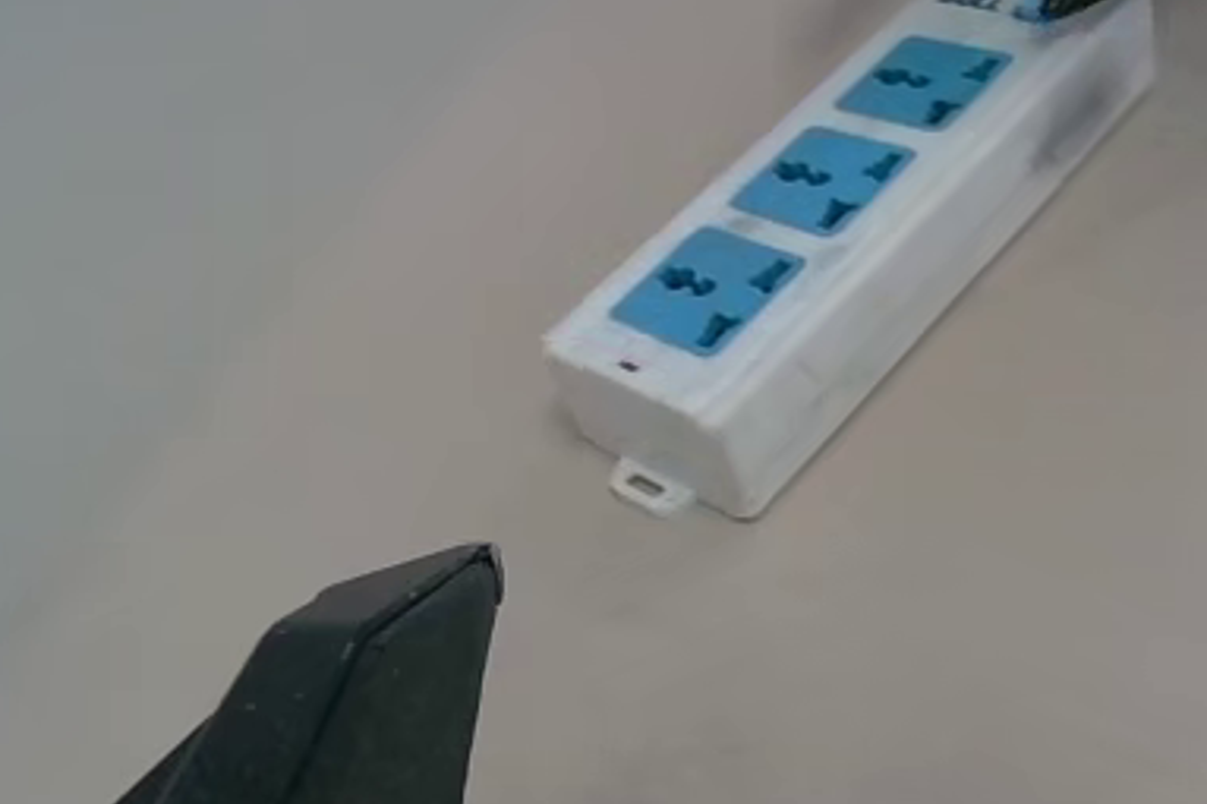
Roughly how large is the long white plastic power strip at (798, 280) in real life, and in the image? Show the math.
Real size ≈ 14.9 cm
Edges: (618, 461), (1052, 26)
Apparent size = √((1052 - 618)² + (461 - 26)²) = 614 px
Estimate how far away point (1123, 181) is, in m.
0.31
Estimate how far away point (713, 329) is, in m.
0.27
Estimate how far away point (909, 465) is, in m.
0.27
